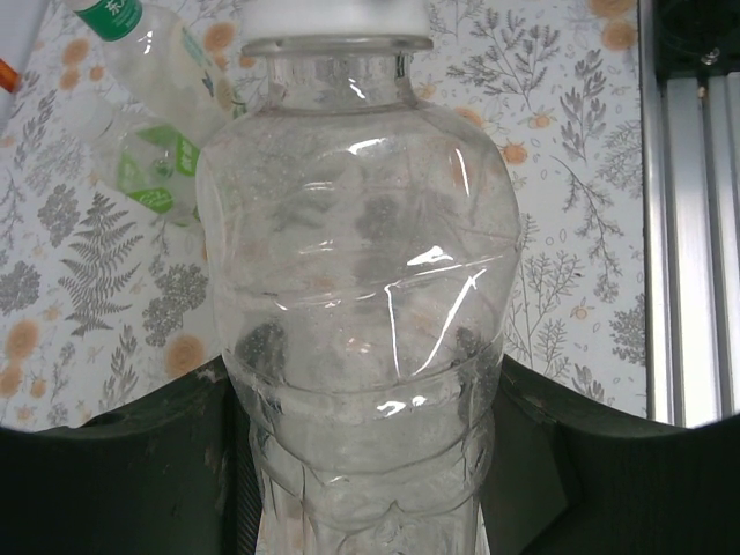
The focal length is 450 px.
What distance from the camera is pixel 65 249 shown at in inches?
18.89

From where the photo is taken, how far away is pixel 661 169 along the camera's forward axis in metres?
0.36

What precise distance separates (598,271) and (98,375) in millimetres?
454

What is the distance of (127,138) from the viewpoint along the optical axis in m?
0.32

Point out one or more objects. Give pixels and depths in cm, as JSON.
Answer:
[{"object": "metal rail", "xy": [694, 231], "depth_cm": 34.1}]

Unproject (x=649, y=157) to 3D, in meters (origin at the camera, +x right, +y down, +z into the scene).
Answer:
(0.230, -0.098, 0.364)

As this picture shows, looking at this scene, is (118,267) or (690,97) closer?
(690,97)

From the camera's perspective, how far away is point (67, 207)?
1.622 ft

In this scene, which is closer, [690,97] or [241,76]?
[690,97]

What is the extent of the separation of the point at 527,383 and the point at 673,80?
0.41m

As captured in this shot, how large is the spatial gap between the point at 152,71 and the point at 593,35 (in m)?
0.38

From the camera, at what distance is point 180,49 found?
35.7cm

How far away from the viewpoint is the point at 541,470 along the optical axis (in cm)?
6.7

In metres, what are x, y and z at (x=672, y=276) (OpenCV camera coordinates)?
(0.230, -0.001, 0.337)

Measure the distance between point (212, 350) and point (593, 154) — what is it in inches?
14.60

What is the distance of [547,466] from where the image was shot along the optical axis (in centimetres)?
6.5

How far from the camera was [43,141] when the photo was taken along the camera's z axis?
532 mm

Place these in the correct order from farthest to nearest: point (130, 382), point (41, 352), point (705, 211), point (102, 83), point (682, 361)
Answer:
point (102, 83) > point (41, 352) > point (130, 382) > point (705, 211) > point (682, 361)
